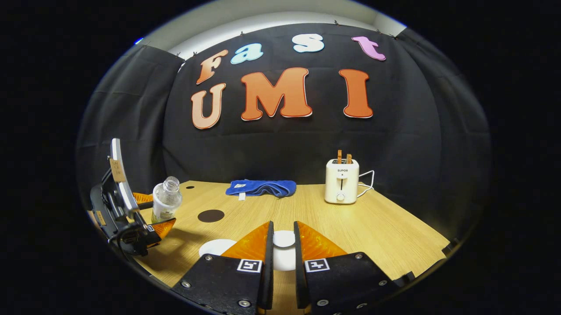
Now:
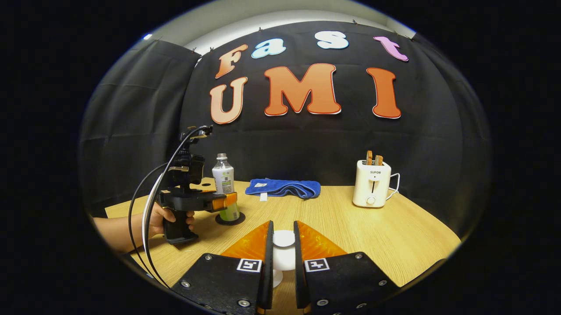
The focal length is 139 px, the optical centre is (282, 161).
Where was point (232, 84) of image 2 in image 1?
[211, 90]
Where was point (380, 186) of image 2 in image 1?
[349, 183]
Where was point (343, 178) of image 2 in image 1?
[317, 177]
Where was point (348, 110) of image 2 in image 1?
[319, 111]
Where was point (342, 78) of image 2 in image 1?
[314, 81]
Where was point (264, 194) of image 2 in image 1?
[242, 194]
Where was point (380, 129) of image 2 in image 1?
[351, 129]
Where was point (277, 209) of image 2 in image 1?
[253, 207]
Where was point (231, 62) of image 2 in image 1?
[212, 68]
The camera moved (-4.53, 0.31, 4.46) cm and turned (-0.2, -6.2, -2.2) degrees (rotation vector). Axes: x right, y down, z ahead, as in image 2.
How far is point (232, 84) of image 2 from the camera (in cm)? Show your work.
Match in image 1: (211, 90)
Lens distortion: too large to triangulate
Depth by eye ~ 67.8 cm
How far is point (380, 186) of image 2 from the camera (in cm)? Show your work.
Match in image 1: (349, 183)
Lens distortion: too large to triangulate
Depth by eye ~ 36.4 cm
